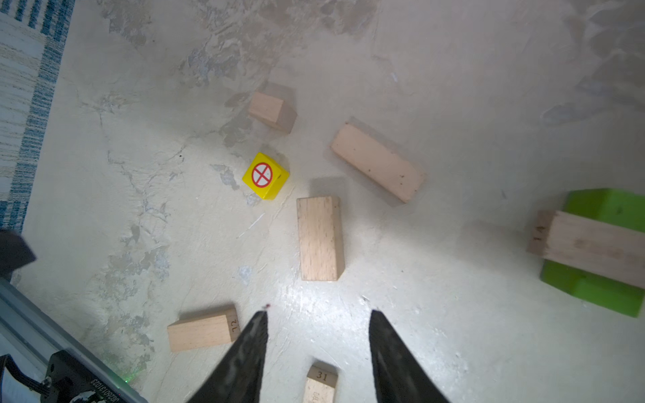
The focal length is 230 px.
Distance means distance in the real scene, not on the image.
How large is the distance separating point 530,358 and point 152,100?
1.372ft

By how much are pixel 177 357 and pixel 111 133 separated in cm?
26.6

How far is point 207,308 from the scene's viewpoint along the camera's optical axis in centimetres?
23.6

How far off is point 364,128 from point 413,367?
16.5 centimetres

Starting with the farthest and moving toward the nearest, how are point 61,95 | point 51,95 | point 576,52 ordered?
point 51,95 > point 61,95 > point 576,52

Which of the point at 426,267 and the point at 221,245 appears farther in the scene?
the point at 221,245

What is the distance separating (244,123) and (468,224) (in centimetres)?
21.7

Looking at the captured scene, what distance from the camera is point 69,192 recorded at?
0.308 m

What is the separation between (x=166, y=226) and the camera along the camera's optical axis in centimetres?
25.5

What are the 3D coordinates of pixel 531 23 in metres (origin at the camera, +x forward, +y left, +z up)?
(0.163, -0.153, 0.117)

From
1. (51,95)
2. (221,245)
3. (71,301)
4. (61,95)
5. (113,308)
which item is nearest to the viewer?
(221,245)

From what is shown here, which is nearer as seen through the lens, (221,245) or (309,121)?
(309,121)

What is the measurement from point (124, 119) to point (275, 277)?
26.5cm

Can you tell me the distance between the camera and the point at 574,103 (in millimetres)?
154

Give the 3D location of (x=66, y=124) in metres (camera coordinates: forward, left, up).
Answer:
(0.315, 0.351, 0.096)

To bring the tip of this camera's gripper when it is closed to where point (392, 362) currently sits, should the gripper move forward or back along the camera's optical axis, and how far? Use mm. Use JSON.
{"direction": "back", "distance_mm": 26}

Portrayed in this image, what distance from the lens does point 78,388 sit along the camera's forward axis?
0.273 metres

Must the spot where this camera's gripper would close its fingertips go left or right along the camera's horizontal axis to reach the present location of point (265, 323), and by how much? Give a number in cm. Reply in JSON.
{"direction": "left", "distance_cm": 2.1}

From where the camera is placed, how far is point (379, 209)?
0.621ft

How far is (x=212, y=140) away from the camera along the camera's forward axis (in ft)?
0.791

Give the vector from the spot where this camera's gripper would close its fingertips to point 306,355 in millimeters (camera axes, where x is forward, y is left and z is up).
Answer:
(109, 11, -81)

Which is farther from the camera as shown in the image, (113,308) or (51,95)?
(51,95)

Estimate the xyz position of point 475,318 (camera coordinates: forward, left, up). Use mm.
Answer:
(167, -115, -82)

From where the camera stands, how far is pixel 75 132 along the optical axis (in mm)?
308

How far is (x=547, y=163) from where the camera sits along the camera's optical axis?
157 mm

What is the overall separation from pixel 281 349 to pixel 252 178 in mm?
150

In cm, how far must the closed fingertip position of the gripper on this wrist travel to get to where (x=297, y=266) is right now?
11.6
